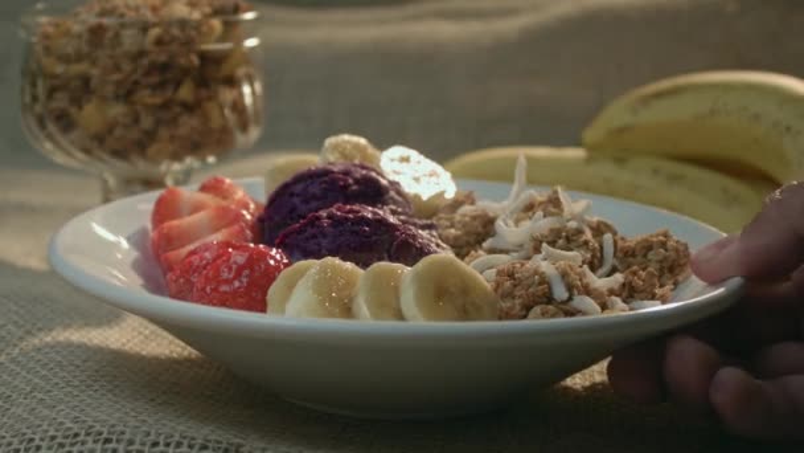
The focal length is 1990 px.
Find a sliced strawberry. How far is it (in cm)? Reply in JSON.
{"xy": [240, 277], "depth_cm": 67.0}
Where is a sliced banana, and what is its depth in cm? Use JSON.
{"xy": [446, 292], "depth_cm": 62.5}
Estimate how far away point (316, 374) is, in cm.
62.2
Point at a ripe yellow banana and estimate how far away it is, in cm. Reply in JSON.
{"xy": [622, 179], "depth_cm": 94.7}
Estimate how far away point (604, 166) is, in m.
0.962
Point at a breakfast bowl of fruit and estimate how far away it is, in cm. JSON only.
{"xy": [393, 278], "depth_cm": 63.3}
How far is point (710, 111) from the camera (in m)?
0.923
